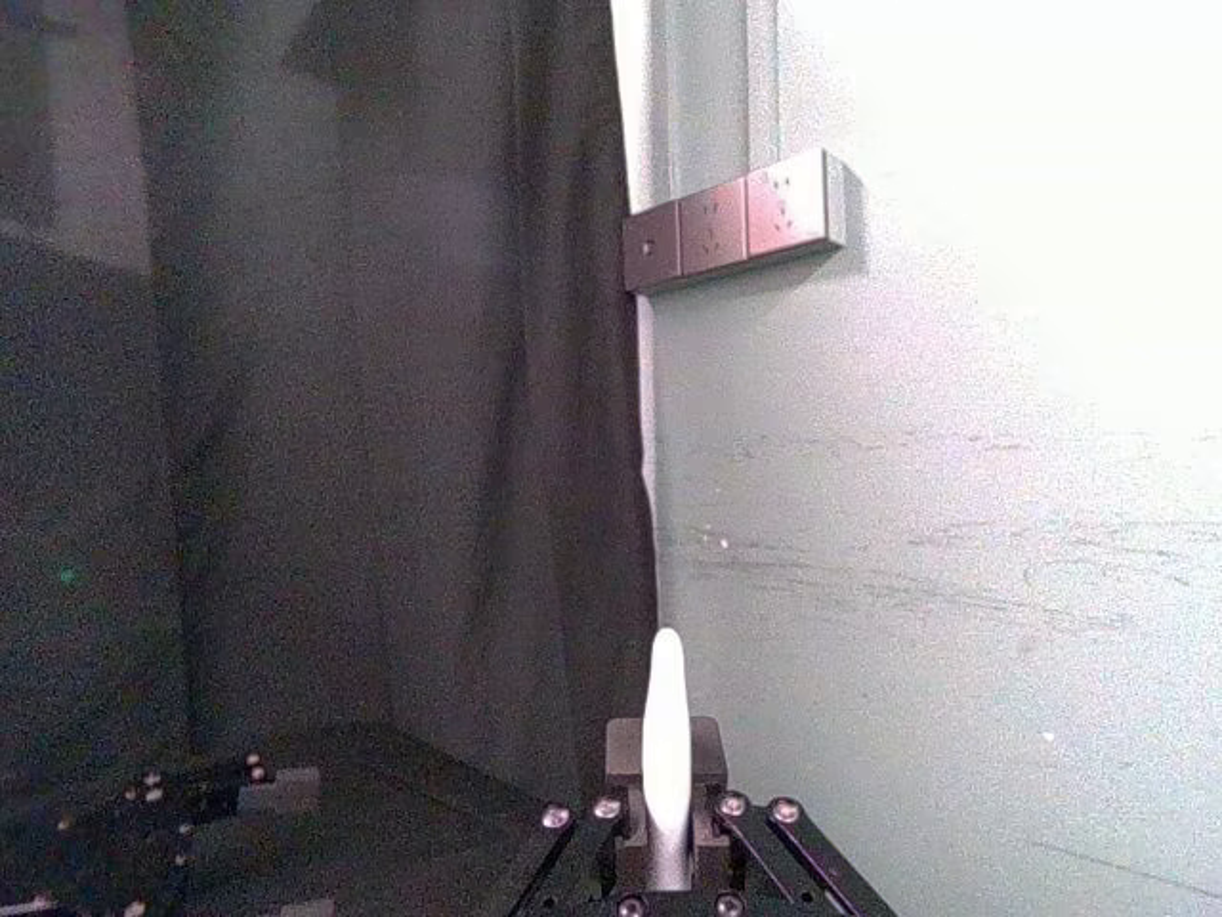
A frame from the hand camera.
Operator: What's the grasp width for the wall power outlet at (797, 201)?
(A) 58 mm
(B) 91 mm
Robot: (B)
